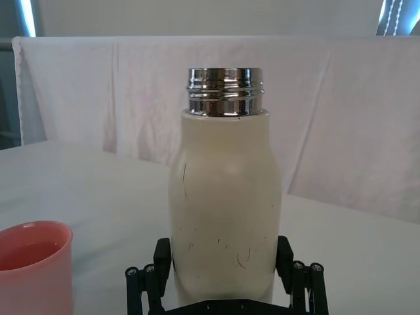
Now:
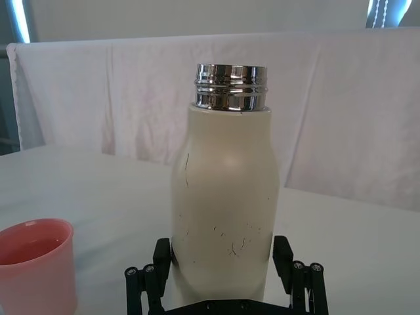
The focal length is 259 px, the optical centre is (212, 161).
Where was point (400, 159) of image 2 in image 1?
[407, 170]
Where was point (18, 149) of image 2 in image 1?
[19, 144]
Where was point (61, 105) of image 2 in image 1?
[64, 101]
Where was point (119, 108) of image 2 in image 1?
[123, 106]
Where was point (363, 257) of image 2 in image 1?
[368, 271]
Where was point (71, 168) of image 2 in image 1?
[72, 165]
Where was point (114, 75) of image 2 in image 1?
[119, 72]
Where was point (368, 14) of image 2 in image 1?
[379, 21]
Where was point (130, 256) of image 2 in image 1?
[129, 260]
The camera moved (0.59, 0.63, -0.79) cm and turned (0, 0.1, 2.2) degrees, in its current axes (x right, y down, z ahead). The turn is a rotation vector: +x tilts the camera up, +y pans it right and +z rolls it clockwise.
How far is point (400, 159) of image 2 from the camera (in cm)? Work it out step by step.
Same point in image 1: (407, 170)
Lens distortion: small
With the camera's turn undone = (407, 170) rotated by (0, -0.1, -2.2) degrees = (406, 163)
Disparity in x = 406 − 400 = 6 px, too small to triangulate
Depth by eye ≈ 48.6 cm
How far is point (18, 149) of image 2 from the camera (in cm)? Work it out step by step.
Same point in image 1: (19, 144)
Lens distortion: small
With the camera's turn undone = (19, 144) rotated by (0, -0.1, -2.2) degrees = (18, 151)
Disparity in y = 151 − 149 = 2 px, too small to triangulate
Depth by eye ≈ 109.6 cm
